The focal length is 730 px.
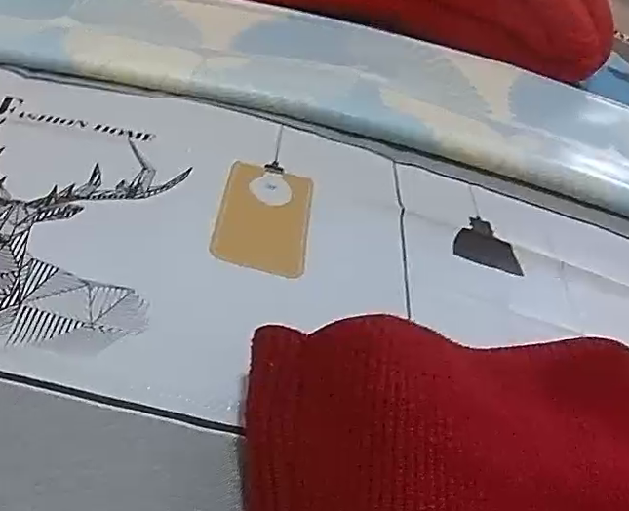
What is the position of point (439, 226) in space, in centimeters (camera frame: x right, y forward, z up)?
(9.7, 56.8, 2.4)

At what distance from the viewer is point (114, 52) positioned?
2.118 ft

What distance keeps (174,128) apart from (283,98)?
0.374ft

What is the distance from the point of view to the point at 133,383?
1.173 feet

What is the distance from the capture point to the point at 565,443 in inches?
14.74

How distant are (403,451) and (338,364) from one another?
0.057m

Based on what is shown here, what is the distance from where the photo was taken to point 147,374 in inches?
14.38

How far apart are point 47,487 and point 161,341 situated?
11.3 cm

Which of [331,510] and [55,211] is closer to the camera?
[331,510]

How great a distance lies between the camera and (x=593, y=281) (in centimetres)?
58.1

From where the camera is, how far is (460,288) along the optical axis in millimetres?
511

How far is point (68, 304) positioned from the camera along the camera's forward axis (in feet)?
1.279

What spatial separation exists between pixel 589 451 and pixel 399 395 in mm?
122

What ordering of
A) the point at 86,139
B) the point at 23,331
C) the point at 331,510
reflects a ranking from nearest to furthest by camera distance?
1. the point at 331,510
2. the point at 23,331
3. the point at 86,139

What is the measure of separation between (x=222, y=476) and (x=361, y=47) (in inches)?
23.60

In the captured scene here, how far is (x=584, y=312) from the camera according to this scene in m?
0.539

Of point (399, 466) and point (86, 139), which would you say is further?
point (86, 139)

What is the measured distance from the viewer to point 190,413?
0.352 metres

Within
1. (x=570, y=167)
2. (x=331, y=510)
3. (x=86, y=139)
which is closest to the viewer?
(x=331, y=510)

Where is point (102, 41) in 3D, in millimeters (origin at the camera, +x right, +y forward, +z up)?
(-195, 666, 214)

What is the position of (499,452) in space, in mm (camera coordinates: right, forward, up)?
(94, 348, -94)

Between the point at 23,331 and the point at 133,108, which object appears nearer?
the point at 23,331

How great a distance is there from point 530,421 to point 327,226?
0.682 feet
